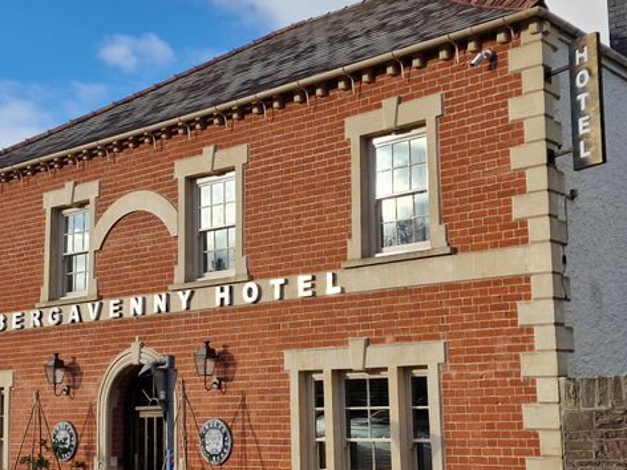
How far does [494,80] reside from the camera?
36.3ft

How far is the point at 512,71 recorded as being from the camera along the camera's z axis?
35.9ft

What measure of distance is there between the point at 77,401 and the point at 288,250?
4.76 m

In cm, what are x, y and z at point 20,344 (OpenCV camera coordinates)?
(-504, 189, 1588)

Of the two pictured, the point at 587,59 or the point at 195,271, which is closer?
the point at 587,59

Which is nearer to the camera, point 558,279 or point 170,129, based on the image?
point 558,279

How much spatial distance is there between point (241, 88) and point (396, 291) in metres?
4.56

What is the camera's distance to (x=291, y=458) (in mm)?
12118

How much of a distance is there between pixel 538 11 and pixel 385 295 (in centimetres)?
380

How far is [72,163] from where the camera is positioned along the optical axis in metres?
15.8

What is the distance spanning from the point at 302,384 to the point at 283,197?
260 cm

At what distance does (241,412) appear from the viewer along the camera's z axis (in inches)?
503

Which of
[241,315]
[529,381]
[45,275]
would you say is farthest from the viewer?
[45,275]

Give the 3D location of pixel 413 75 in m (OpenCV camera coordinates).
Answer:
(1.27, -2.03, 11.82)

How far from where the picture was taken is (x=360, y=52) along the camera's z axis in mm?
12835

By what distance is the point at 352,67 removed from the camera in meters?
12.2

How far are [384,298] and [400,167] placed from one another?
5.63ft

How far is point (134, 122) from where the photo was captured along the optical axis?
15319 mm

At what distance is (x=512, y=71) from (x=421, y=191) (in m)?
1.84

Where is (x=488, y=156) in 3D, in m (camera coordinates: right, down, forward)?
(2.06, -0.93, 10.98)

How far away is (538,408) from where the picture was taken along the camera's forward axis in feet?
33.1

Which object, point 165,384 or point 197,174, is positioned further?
point 197,174

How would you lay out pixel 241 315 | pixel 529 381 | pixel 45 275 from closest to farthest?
pixel 529 381
pixel 241 315
pixel 45 275
